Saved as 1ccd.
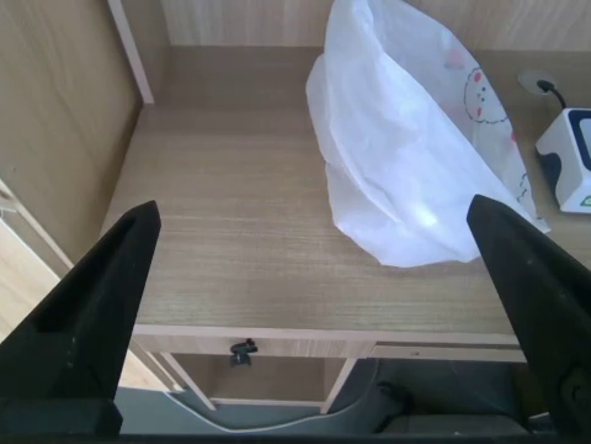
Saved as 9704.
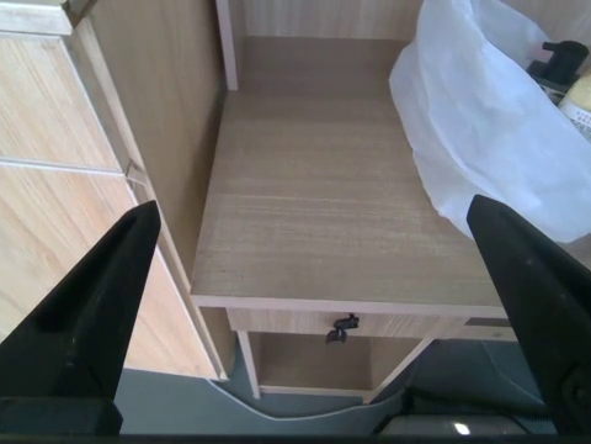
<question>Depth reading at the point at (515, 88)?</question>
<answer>About 16.5 in.</answer>
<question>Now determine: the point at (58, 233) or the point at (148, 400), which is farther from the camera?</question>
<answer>The point at (148, 400) is deeper.</answer>
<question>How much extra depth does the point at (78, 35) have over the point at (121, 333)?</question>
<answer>By about 6.5 in.</answer>
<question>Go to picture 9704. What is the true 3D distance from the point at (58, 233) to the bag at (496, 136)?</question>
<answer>The distance is about 19.5 in.</answer>
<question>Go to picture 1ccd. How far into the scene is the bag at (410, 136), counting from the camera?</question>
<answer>Close to 15.7 in.</answer>
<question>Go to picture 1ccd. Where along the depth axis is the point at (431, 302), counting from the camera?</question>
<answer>I'd say 16.8 in.</answer>
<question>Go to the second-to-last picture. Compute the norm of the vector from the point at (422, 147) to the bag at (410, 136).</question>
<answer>That's roughly 0.6 in.</answer>
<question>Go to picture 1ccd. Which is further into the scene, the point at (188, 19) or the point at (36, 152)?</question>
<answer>The point at (188, 19) is more distant.</answer>
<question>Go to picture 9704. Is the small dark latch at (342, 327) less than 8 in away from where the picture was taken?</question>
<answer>No.</answer>
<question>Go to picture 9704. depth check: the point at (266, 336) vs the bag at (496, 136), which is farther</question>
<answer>The point at (266, 336) is further away.</answer>
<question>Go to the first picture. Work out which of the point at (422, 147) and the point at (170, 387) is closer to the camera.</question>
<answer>Closer: the point at (422, 147)</answer>
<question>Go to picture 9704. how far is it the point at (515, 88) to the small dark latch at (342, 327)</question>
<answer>Around 12.1 in, point to point.</answer>
